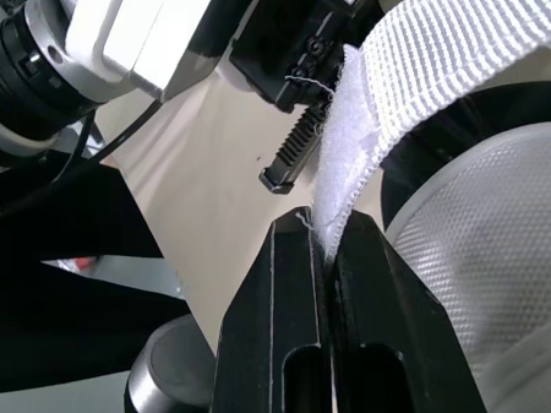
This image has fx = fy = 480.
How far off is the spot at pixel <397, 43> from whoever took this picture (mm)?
75 millimeters
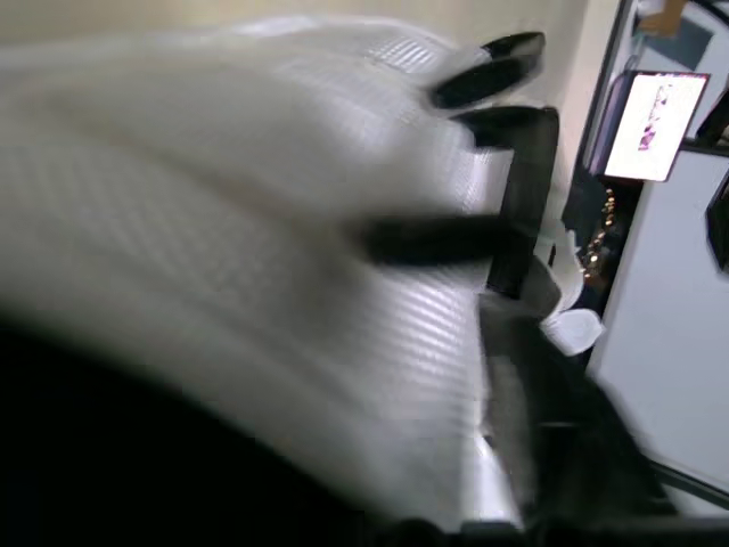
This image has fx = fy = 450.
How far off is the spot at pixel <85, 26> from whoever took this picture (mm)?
88 millimeters
